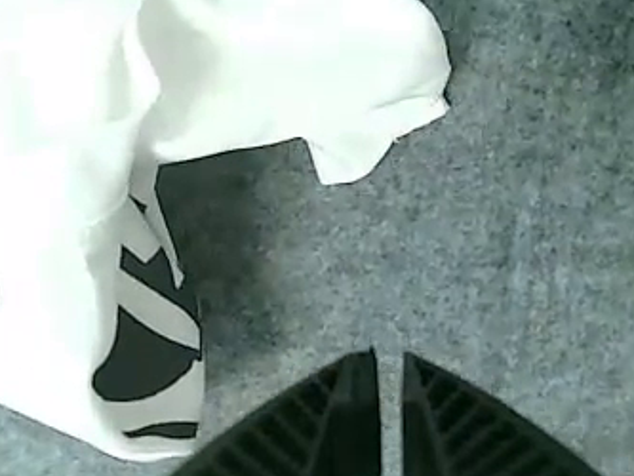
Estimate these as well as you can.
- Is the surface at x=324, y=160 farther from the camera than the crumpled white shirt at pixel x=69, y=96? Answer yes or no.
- yes
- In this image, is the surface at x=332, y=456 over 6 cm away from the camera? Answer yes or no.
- yes
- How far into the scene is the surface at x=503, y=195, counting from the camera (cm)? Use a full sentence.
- The depth of the surface at x=503, y=195 is 23.6 cm.
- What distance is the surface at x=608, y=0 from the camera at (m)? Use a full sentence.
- The range from the camera to the surface at x=608, y=0 is 0.221 m.
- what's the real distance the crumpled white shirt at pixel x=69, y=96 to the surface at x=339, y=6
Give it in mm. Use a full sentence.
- The vector from the crumpled white shirt at pixel x=69, y=96 to the surface at x=339, y=6 has a length of 63 mm.
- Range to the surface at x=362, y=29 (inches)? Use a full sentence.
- Along the camera's viewing axis, the surface at x=362, y=29 is 8.0 in out.
